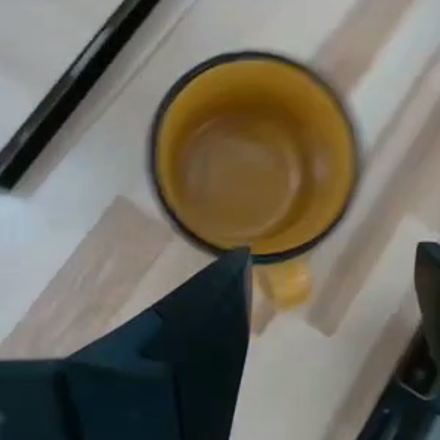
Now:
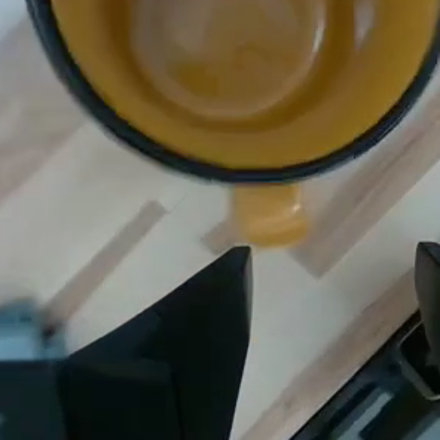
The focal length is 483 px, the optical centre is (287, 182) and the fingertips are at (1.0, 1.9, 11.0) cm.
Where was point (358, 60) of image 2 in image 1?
[320, 189]
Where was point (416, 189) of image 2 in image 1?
[384, 258]
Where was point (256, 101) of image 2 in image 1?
[264, 222]
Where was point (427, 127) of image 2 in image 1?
[380, 218]
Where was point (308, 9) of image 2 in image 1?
[285, 164]
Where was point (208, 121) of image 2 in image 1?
[237, 237]
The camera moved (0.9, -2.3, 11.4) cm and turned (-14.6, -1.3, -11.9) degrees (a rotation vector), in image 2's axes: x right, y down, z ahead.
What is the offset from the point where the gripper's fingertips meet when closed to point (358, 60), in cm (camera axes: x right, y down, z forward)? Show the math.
Match in image 1: (320, 189)
Lens distortion: small, but the shift is too small to rely on once the turn is undone
Depth by eye ≈ 17.7 cm
Right of the camera = (x - centre x) · depth / focal length = (358 - 287) · 17.7 / 483 = 2.6 cm
Down from the camera = (y - centre y) · depth / focal length = (60 - 182) · 17.7 / 483 = -4.5 cm
From the fingertips = (right, down, depth) - fingertips = (2.6, -4.5, 17.7) - (1.0, 1.9, 11.0) = (1.6, -6.4, 6.7) cm
Would closing now pinch that exact spot? no
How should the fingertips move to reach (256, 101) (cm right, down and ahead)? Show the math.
Match in image 1: (264, 222)
Lens distortion: small
Without the rotation = (264, 222) rotated by (14.6, 1.3, 11.9) degrees = (280, 94)
Parallax in x = 280 - 256 = 24 px
Pixels from centre = 280 - 287 = -7 px
Depth = (focal length · move right - pixels from centre · move ahead) / parallax = (483 · 0.9 - (-7) · 11.4) / 24 = (434.7 - (-79.8)) / 24 = 514.5 / 24 = 21.4 cm
Right of the camera = (x - centre x) · depth / focal length = (256 - 287) · 21.4 / 483 = -1.4 cm
Down from the camera = (y - centre y) · depth / focal length = (101 - 182) · 21.4 / 483 = -3.6 cm
From the fingertips = (right, down, depth) - fingertips = (-1.4, -3.6, 21.4) - (1.0, 1.9, 11.0) = (-2.4, -5.5, 10.4) cm
Would closing now pinch that exact spot? no
